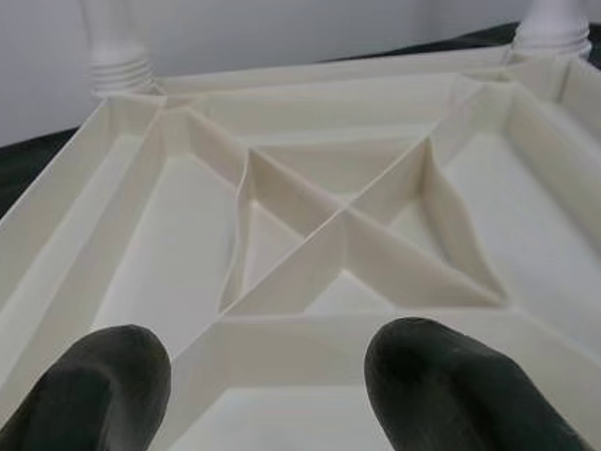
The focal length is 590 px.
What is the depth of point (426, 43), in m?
0.550
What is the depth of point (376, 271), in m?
0.245
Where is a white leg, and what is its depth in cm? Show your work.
Position in the image: (122, 69)
Opposite edges: (88, 34), (135, 27)
Apparent size = √((135 - 88)² + (34 - 27)²) = 48 px
True size ≈ 3.4 cm
Distance = focal length · true size / apparent size = 590 · 3.4 / 48 = 41.8 cm
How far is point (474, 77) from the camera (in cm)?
34.1
